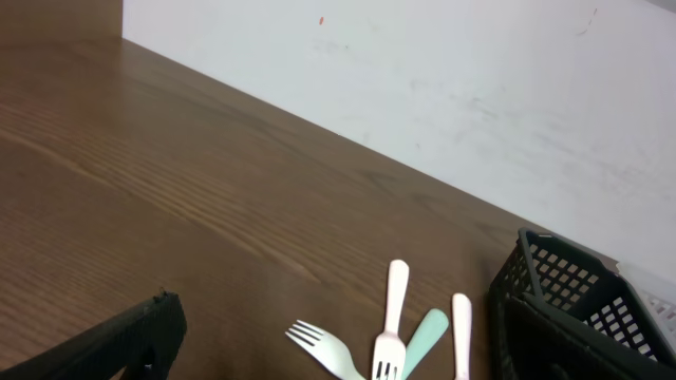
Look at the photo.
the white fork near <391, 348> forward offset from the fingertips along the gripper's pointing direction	138 millimeters.
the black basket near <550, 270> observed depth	377 millimeters.
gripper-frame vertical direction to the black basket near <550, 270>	Down.
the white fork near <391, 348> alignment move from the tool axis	45 millimeters right, 185 millimeters down.
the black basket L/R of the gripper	Right.
